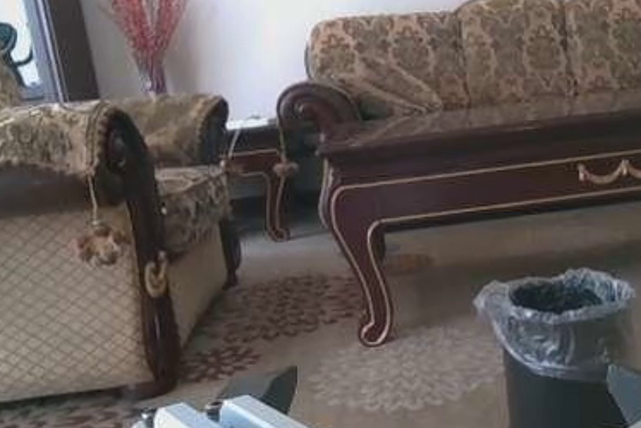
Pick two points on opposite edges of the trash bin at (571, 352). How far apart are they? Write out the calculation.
Actual size ≈ 19.8 cm
Endpoints: (504, 354), (631, 351)
Size in the image = √((631 − 504)² + (354 − 351)²) = 127 px
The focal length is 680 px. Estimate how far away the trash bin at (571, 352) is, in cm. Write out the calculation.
Depth = focal length × actual size / size in the image = 680 × 19.8 / 127 = 106.0 cm
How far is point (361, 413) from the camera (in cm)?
135.5
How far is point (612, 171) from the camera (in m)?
1.65
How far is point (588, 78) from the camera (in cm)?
336.5
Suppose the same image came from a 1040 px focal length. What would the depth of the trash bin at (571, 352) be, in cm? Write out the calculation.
Depth = focal length × actual size / size in the image = 1040 × 19.8 / 127 = 162.1 cm
